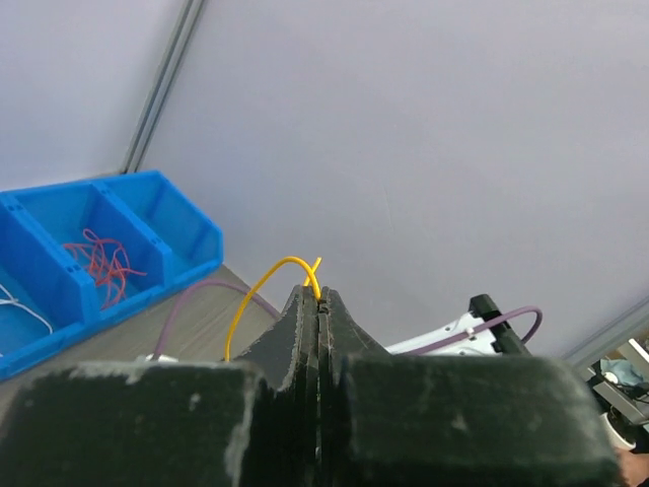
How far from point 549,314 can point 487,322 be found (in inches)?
13.79

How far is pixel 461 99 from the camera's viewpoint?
2.218 feet

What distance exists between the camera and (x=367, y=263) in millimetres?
834

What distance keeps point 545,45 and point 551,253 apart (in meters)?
0.340

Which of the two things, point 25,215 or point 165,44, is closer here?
point 25,215

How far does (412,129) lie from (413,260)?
25.2 cm

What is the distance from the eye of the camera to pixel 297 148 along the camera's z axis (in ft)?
2.670

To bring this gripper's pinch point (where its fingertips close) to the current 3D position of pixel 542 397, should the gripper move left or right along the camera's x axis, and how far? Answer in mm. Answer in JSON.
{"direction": "right", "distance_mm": 21}

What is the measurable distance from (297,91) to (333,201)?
0.740 feet

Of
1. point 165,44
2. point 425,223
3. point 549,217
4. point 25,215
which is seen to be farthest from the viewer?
point 165,44

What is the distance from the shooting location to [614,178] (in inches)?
24.76

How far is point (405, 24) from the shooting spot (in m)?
0.673

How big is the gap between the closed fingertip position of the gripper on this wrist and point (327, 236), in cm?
70.2

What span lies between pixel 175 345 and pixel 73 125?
1.552ft

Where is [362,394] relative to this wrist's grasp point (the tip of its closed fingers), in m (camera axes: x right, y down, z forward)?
(0.007, -0.005, -0.115)

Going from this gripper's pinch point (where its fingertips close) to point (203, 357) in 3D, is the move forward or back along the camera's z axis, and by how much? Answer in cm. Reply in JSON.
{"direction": "forward", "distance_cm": 55.7}

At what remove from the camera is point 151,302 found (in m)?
0.695

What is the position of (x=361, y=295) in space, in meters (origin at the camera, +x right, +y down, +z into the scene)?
(0.078, 0.108, 0.863)

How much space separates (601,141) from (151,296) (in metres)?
0.777

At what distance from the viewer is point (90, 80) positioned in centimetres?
72.7

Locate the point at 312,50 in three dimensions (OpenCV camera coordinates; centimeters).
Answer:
(-2.4, -36.6, 74.2)

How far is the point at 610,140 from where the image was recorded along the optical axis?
0.616 m

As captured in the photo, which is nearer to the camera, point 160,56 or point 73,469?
point 73,469

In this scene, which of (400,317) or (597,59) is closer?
(597,59)

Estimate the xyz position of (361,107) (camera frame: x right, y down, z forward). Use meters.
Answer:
(0.067, -0.258, 0.741)

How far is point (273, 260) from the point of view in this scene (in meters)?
0.918

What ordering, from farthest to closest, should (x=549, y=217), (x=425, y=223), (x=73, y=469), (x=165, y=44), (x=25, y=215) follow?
(x=165, y=44) → (x=425, y=223) → (x=549, y=217) → (x=25, y=215) → (x=73, y=469)
